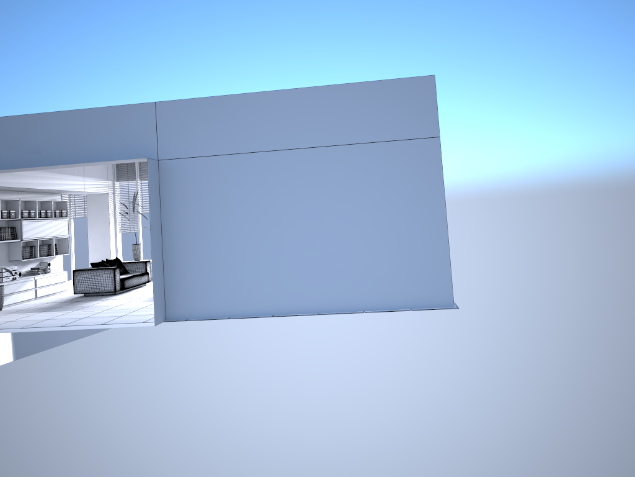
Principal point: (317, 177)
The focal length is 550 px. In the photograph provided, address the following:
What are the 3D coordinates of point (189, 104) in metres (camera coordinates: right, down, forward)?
(-1.80, -1.02, 7.68)

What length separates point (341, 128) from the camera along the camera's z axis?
739cm

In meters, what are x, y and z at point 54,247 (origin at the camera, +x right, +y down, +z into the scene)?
(-5.84, 1.55, 12.13)

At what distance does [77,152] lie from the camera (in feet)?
25.8

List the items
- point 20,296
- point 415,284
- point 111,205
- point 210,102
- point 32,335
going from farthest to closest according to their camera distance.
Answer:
point 32,335 > point 111,205 > point 20,296 > point 210,102 > point 415,284

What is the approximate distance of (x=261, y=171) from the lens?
295 inches

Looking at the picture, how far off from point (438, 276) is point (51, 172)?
8.70 meters

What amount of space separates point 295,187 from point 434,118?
207 centimetres

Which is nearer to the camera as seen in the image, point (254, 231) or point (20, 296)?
point (254, 231)

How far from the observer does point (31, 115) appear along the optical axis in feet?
26.2

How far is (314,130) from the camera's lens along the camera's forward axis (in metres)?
7.44

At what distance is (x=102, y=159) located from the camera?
7.80 meters

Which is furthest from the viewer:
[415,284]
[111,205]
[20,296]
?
[111,205]

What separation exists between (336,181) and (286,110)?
3.90ft

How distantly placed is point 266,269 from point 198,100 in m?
2.54

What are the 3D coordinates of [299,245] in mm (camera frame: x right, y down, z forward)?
(-238, 907, 7371)

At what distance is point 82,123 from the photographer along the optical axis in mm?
7864

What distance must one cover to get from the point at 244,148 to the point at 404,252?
2.57 m

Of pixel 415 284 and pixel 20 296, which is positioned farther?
pixel 20 296

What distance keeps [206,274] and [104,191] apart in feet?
24.5

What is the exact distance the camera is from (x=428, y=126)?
7246mm

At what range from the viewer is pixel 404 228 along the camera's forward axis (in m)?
7.21

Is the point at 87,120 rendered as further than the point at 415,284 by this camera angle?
Yes
